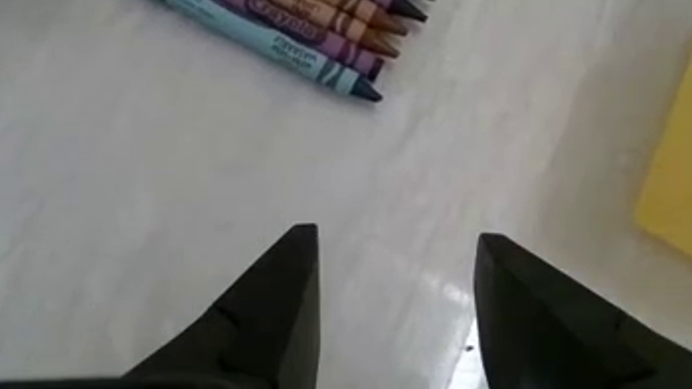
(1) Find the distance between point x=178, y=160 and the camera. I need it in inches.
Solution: 7.7 in from the camera.
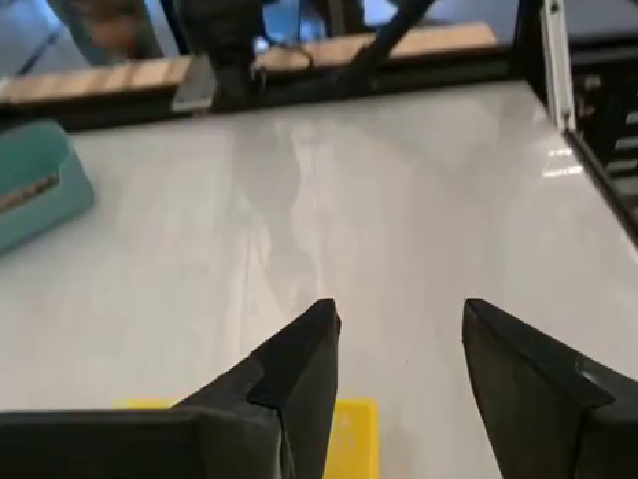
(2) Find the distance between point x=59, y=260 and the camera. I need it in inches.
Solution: 17.5 in from the camera.
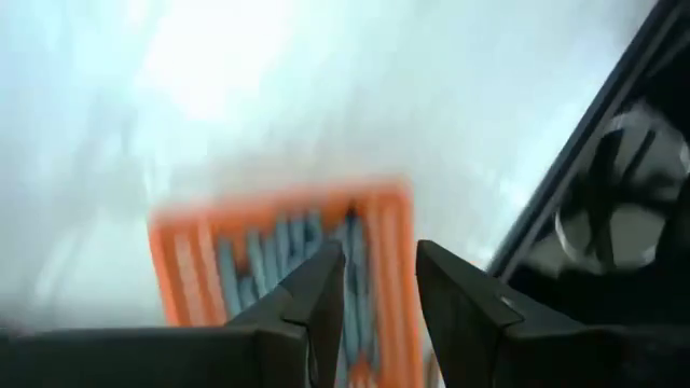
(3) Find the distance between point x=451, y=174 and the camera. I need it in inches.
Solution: 8.2 in from the camera.
